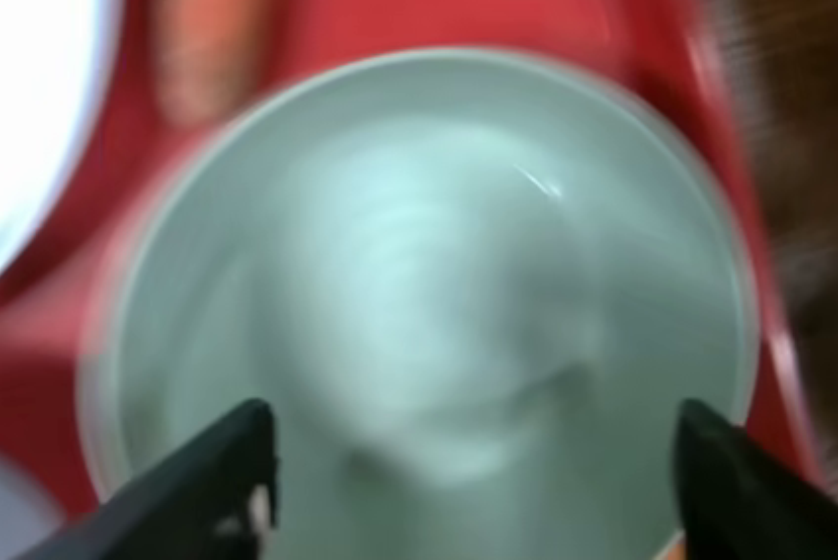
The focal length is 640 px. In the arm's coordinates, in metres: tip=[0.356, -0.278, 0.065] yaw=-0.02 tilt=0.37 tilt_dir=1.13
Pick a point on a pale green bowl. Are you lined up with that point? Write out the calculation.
Pale green bowl: pixel (437, 283)
Spot straight below the gripper: (434, 314)
Error right in the image ≈ 0.001 m
Error up in the image ≈ 0.008 m
Image right, in the arm's axes = (cos(yaw), sin(yaw)) = (cos(-0.02), sin(-0.02)) = (1.000, -0.020)
Image up, in the arm's axes = (-sin(yaw), cos(yaw)) = (0.020, 1.000)
Move = error right × image right + error up × image up = 0.001 × (1.000, -0.020) + 0.008 × (0.020, 1.000) = (0.001, 0.008) m
Goal = tip + move = (0.356, -0.278) + (0.001, 0.008) = (0.357, -0.270) m
Length of the move = √(0.001² + 0.008²) = 0.008 m
Lined up (within 0.02 m)? 0.008 < 0.02, so yes
